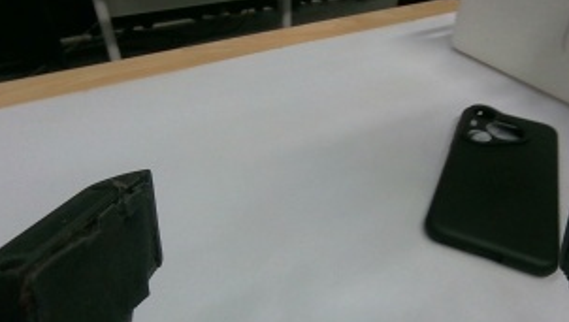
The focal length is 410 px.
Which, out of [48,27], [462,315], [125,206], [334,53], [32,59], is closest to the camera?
[125,206]

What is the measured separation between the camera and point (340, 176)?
0.287 meters

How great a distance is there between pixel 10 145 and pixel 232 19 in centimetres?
210.3

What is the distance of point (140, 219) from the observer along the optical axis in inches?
3.24

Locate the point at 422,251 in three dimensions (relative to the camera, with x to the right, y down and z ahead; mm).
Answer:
(82, 53, 233)

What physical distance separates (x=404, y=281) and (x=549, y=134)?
19.3 centimetres

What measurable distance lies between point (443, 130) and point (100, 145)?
269 mm

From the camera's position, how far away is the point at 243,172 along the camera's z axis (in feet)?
0.959

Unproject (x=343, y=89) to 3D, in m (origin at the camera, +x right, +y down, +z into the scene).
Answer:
(0.057, -0.068, 0.386)

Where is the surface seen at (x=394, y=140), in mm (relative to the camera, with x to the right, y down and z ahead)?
(88, -17, 321)

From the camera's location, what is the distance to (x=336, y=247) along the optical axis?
0.236 m

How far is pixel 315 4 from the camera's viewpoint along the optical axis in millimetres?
2541

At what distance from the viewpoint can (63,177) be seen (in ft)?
0.950

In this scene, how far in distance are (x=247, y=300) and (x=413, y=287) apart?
0.088 m

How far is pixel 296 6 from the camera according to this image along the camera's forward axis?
249.2 cm

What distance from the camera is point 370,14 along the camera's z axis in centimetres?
61.6

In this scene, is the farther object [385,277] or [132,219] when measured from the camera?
[385,277]

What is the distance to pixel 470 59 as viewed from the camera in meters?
0.443

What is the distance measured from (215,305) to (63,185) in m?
0.145

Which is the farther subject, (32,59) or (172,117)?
(32,59)

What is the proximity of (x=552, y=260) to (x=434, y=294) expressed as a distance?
7.2cm

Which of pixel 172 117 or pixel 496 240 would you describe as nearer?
pixel 496 240

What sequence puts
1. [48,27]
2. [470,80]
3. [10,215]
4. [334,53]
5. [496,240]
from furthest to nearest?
[48,27], [334,53], [470,80], [10,215], [496,240]
